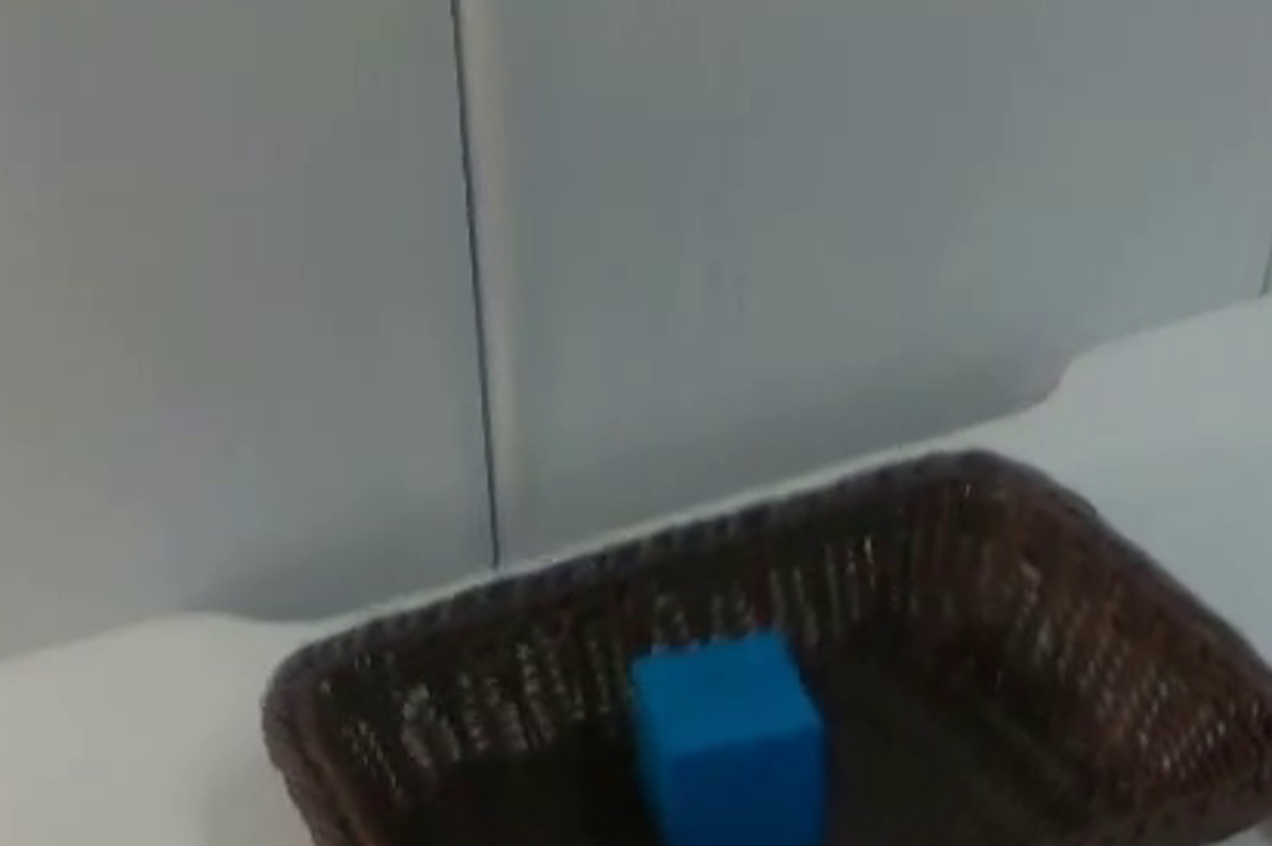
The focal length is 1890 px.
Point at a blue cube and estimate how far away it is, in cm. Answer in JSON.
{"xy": [723, 717], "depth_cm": 57.1}
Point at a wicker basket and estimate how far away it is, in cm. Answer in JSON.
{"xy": [1048, 724], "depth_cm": 65.4}
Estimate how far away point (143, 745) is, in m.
0.661
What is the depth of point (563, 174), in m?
0.681
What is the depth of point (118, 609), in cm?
70.2
